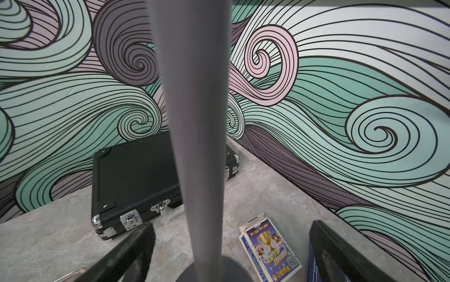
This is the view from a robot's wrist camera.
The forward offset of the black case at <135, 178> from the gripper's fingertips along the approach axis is 19.8 cm.
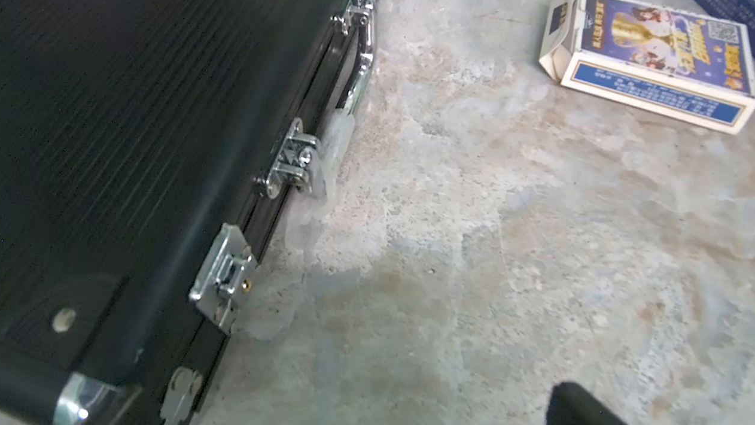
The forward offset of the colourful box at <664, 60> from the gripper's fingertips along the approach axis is 16.0 cm.
